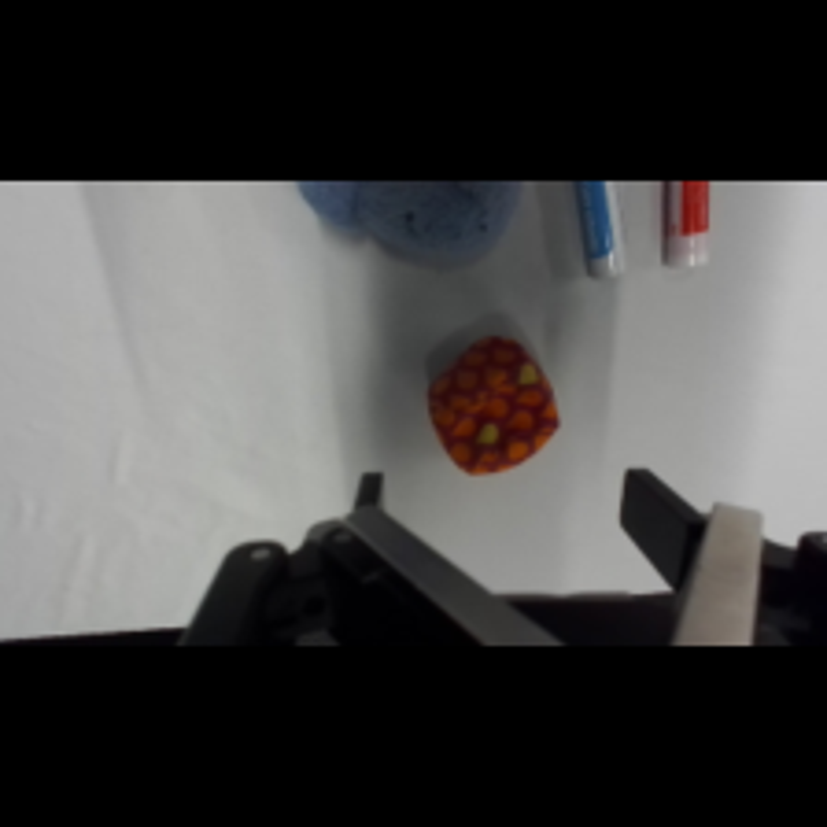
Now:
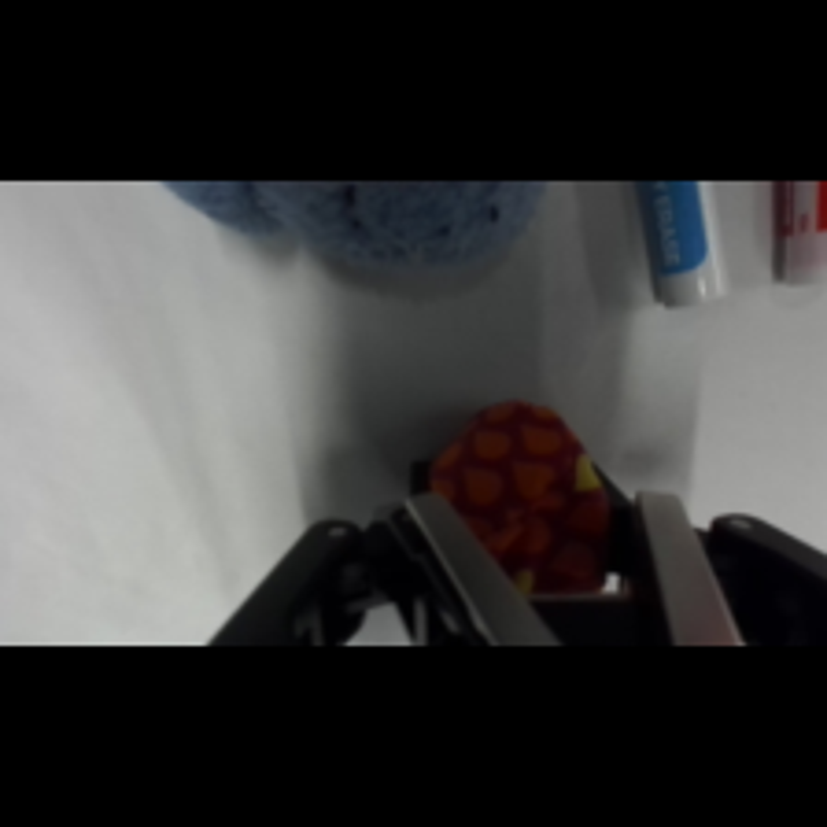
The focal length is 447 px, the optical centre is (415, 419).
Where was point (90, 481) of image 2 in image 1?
[230, 381]
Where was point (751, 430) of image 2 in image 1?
[648, 359]
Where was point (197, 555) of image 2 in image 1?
[293, 432]
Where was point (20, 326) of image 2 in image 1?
[195, 281]
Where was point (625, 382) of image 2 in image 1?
[568, 326]
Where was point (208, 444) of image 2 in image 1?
[305, 359]
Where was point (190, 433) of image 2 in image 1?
[294, 352]
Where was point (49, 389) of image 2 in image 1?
[210, 321]
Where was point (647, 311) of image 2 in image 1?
[582, 281]
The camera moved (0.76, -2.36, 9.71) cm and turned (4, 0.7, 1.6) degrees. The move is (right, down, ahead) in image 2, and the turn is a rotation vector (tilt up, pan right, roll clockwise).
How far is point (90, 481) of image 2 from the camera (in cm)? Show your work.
In image 1: (230, 381)
Lens distortion: small
With the camera's turn undone = (230, 381) rotated by (-4, -0.7, -1.6) degrees = (224, 417)
Disparity in x = 224 - 90 = 134 px
Pixels from centre = 224 - 415 = -191 px
Depth = (focal length * move right - pixels from centre * move ahead) / disparity = (447 * 0.76 - (-191) * 9.71) / 134 = (339.72 - (-1854.61)) / 134 = 2194.33 / 134 = 16.4 cm
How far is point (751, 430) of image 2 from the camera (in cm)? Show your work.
In image 1: (648, 359)
Lens distortion: small
With the camera's turn undone = (648, 359) rotated by (-4, -0.7, -1.6) degrees = (638, 384)
Disparity in x = 638 - 751 = -113 px
Pixels from centre = 638 - 415 = 223 px
Depth = (focal length * move right - pixels from centre * move ahead) / disparity = (447 * 0.76 - 223 * 9.71) / (-113) = (339.72 - 2165.33) / (-113) = -1825.61 / (-113) = 16.2 cm
